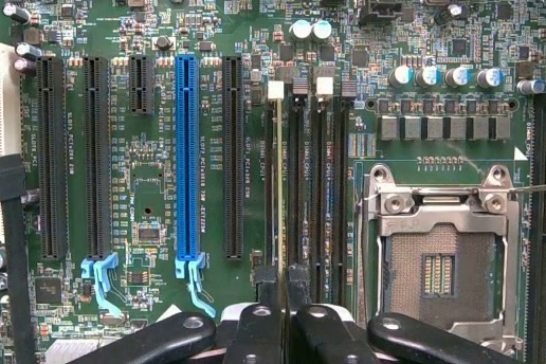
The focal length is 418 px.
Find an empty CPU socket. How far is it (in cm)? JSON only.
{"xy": [437, 268], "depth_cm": 19.3}
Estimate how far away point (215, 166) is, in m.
0.192
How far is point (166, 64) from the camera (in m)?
0.189
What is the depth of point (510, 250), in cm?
19.5
